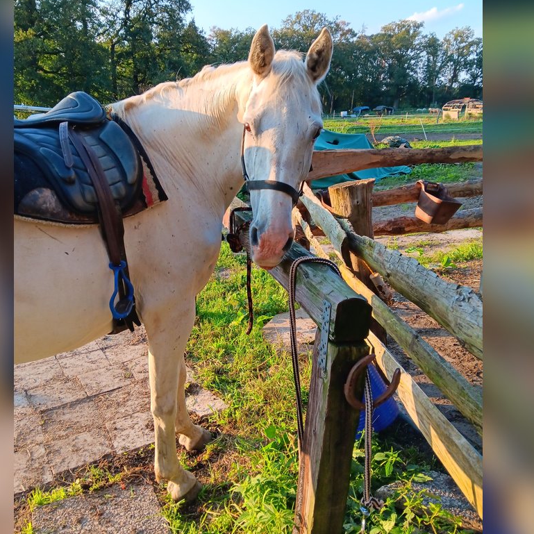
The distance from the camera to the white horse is 1.63 m.
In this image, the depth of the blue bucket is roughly 2.03 m.
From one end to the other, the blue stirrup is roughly 0.18 m.
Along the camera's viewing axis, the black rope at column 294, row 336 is 1.41 m out.
